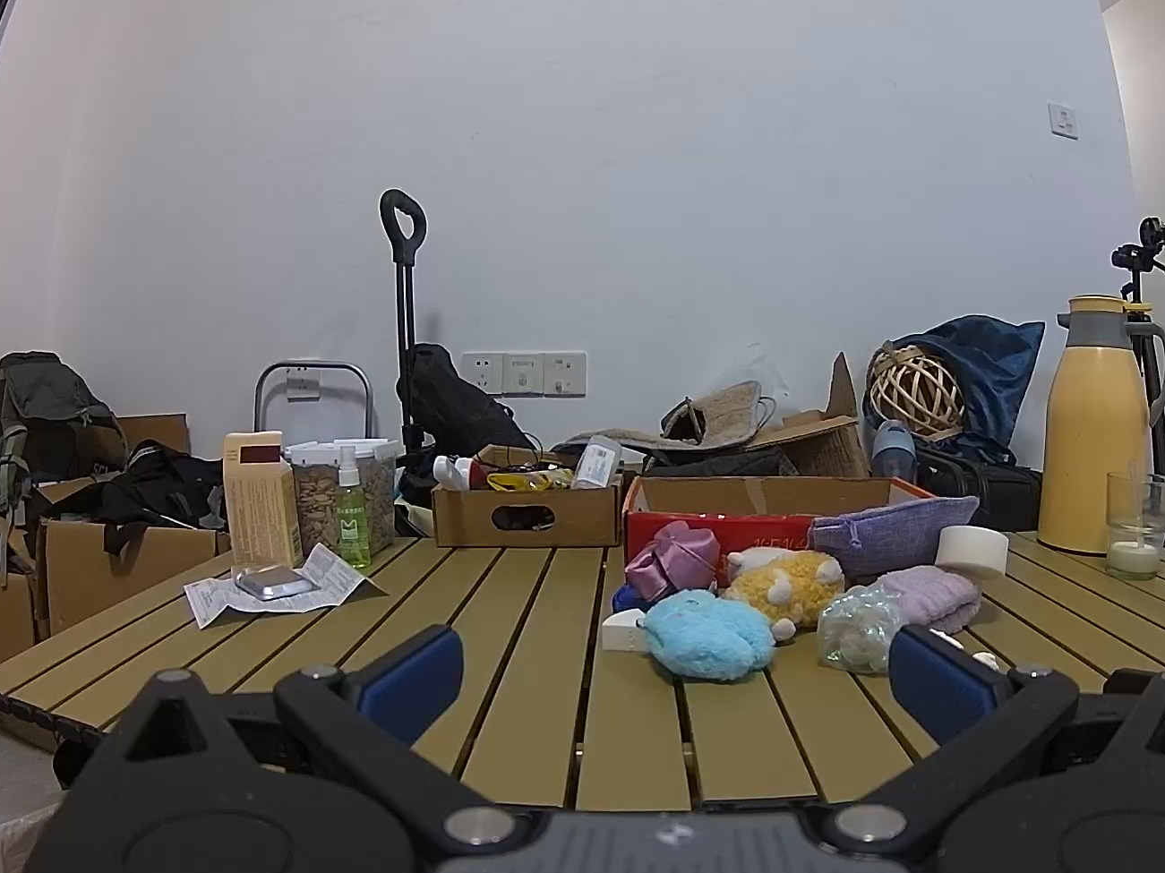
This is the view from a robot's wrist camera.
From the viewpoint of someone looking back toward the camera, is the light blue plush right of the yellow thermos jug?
yes
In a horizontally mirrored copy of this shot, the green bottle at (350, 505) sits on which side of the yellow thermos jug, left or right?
right
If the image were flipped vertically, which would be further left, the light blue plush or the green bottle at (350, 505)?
the green bottle
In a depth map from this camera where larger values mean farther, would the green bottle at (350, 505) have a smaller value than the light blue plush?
no
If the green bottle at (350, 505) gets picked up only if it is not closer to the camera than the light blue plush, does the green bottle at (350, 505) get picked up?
yes
